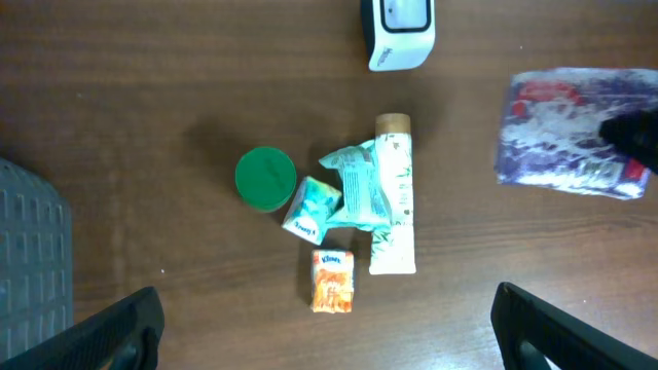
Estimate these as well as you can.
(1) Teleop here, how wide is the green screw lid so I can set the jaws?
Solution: 6.3cm
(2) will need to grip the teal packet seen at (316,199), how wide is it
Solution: 4.9cm
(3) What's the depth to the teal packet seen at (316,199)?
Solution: 41.9cm
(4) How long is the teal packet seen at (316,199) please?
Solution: 7.3cm
